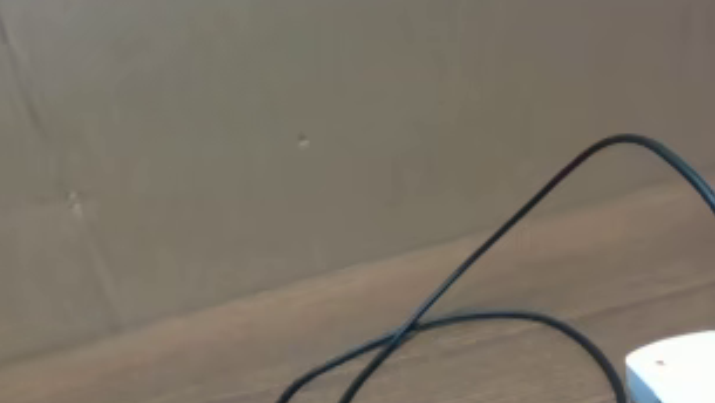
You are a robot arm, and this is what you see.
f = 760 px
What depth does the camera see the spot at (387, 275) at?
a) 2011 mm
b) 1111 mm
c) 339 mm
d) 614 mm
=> d)
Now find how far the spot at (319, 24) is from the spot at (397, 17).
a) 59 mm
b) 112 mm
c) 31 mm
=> a)
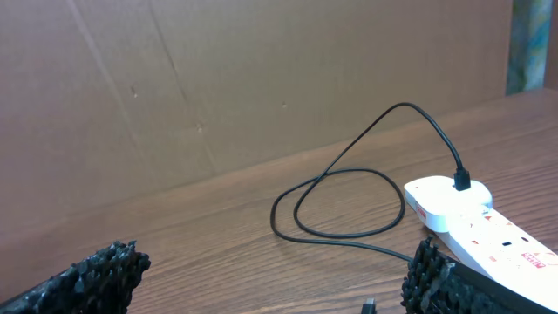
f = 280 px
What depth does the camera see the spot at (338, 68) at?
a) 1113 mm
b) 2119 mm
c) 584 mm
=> c)
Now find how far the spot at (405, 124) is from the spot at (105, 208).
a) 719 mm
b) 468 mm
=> a)
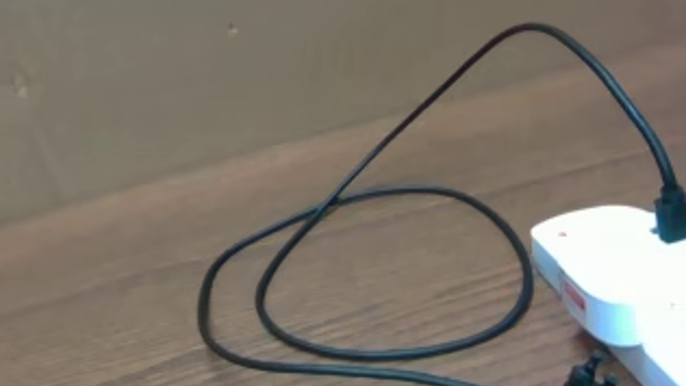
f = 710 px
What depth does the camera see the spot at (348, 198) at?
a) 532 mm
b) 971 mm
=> a)
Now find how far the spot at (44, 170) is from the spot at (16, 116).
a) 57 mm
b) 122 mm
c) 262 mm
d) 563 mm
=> a)
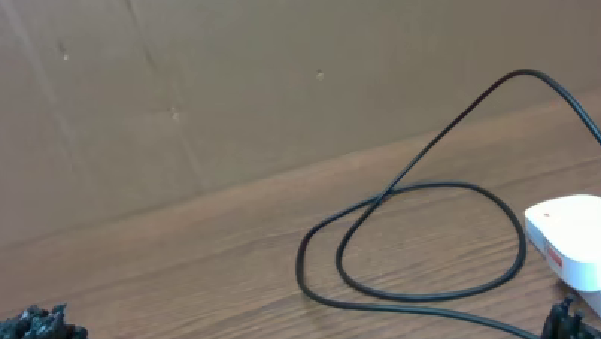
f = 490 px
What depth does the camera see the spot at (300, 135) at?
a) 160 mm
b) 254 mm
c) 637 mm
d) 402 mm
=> c)
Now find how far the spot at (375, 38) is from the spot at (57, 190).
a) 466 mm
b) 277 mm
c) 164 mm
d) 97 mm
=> a)
